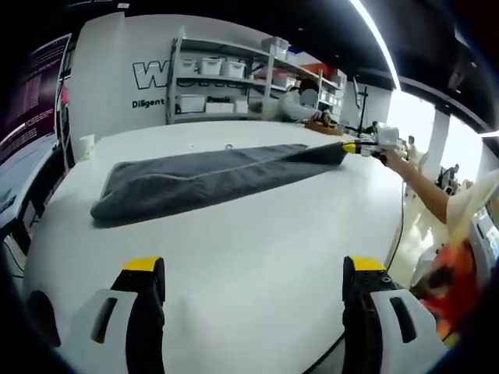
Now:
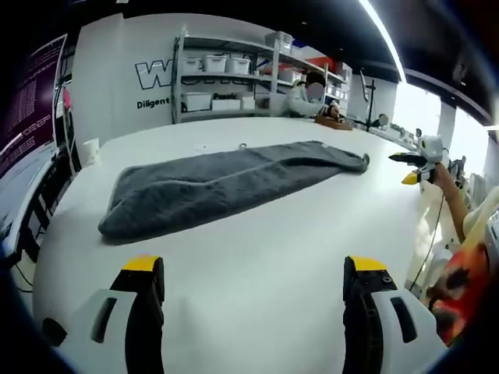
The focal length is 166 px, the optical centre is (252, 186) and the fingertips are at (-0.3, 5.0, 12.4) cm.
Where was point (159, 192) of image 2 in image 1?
[148, 183]
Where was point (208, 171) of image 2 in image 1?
[193, 167]
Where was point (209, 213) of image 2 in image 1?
[190, 203]
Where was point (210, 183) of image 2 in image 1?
[193, 178]
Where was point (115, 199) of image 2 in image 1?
[108, 189]
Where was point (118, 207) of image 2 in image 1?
[110, 196]
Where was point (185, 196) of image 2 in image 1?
[170, 188]
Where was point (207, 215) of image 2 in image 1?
[188, 204]
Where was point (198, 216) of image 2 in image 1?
[179, 204]
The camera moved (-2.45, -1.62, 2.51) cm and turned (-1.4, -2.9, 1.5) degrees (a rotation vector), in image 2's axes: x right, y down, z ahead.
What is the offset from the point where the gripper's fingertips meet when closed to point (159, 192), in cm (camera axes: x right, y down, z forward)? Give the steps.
In image 1: (148, 183)
Lens distortion: too large to triangulate
Depth ≈ 22.9 cm
Right of the camera ≈ -14.5 cm
Down from the camera ≈ 0.9 cm
Offset = (right, down, depth) − fingertips = (-14.5, 0.9, 22.9) − (-0.3, 5.0, 12.4) = (-14.2, -4.1, 10.5) cm
Between the fingers? no
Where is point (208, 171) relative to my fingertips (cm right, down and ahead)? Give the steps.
In image 1: (193, 167)
Lens distortion: small
Corrected for the turn = (193, 167) rotated by (1.4, 2.9, -1.5) degrees = (202, 165)
Parallax in x = 202 − 208 = -6 px, too small to triangulate
Depth ≈ 34.2 cm
Right of the camera ≈ -9.3 cm
Down from the camera ≈ -3.3 cm
Offset = (right, down, depth) − fingertips = (-9.3, -3.3, 34.2) − (-0.3, 5.0, 12.4) = (-9.0, -8.3, 21.8) cm
Between the fingers? no
